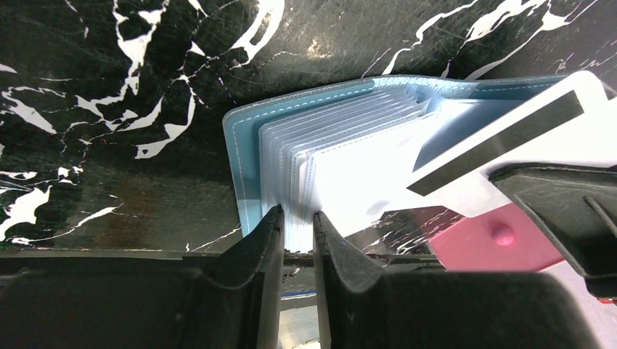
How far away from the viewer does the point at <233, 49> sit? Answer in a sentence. The distance from the camera to the point at <233, 49> comes out to 9.1 cm.
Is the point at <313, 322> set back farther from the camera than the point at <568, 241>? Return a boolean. true
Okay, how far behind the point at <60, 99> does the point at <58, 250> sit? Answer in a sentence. The point at <58, 250> is farther from the camera than the point at <60, 99> by 5.8 cm.
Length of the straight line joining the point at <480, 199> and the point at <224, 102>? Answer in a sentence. The 3D distance between the point at <480, 199> and the point at <224, 102> comes to 14.1 cm.
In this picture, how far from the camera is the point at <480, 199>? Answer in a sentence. Looking through the camera, the point at <480, 199> is about 16.7 cm away.
